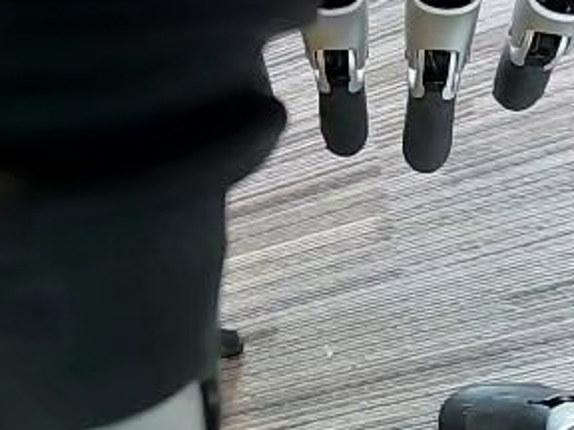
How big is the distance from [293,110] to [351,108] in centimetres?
50.8

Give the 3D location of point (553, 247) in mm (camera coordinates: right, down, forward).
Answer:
(236, 30, 511)

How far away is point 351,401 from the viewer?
0.565 m

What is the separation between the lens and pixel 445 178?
0.567 metres

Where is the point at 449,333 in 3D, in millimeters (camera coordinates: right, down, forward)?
(147, 107, 537)

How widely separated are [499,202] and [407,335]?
15.1 cm

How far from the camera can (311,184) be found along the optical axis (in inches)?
24.84

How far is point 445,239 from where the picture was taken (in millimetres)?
555

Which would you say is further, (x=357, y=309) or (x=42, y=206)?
(x=357, y=309)

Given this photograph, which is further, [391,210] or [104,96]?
[391,210]

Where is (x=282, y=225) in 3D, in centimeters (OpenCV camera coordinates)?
(-0.5, 1.1, 63.6)

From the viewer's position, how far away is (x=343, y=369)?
1.886ft

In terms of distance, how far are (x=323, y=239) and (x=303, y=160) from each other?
0.300 feet

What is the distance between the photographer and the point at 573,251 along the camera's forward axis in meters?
0.502

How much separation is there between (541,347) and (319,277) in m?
0.219

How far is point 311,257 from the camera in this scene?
61.3 cm

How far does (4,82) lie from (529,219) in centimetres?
53.5

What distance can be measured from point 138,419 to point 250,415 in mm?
574

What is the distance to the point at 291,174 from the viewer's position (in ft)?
2.115

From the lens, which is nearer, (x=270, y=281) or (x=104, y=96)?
(x=104, y=96)

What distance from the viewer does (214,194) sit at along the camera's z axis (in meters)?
0.059
